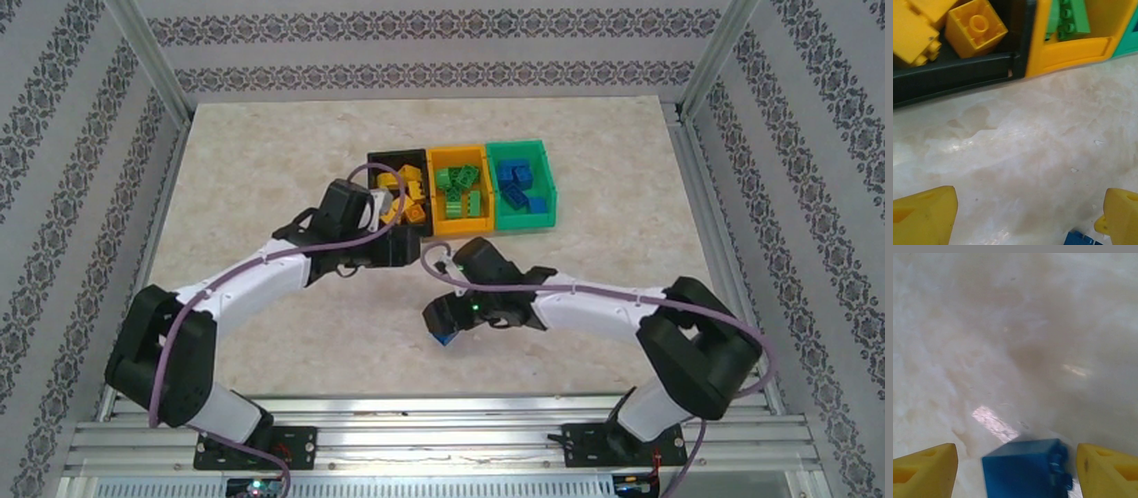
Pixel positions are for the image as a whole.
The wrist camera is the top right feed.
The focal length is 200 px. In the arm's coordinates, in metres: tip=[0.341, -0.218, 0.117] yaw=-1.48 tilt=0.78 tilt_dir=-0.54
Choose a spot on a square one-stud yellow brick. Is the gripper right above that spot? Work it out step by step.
Square one-stud yellow brick: at (976, 28)
Where the gripper would land: (973, 176)
Offset right in the picture ≈ -0.015 m
Offset up in the picture ≈ 0.115 m
Picture right, in the arm's axes = (cos(yaw), sin(yaw)) = (cos(-1.48), sin(-1.48)) = (0.091, -0.996)
Picture up, in the arm's axes = (-sin(yaw), cos(yaw)) = (0.996, 0.091)
Move = offset right × picture right + offset up × picture up = -0.015 × (0.091, -0.996) + 0.115 × (0.996, 0.091) = (0.113, 0.025) m
Goal = tip + move = (0.341, -0.218) + (0.113, 0.025) = (0.454, -0.193) m
Length of the move = √(0.113² + 0.025²) = 0.116 m
Lined up (within 0.02 m)? 0.116 ≥ 0.02, so no
